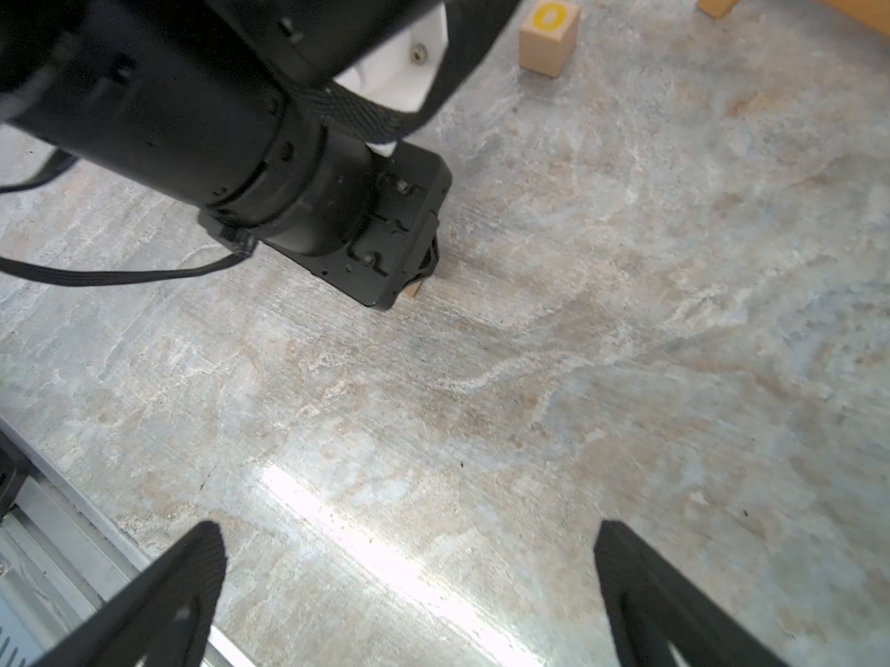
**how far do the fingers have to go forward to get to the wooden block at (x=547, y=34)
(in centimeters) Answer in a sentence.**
Counting only the direction the gripper points, the wooden block at (x=547, y=34) is ahead of the jaw tips by 24.4 centimeters.

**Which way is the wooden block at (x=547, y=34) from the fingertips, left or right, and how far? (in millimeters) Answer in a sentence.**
Seen from the wrist camera, the wooden block at (x=547, y=34) is offset from the fingertips by 83 millimeters to the right.

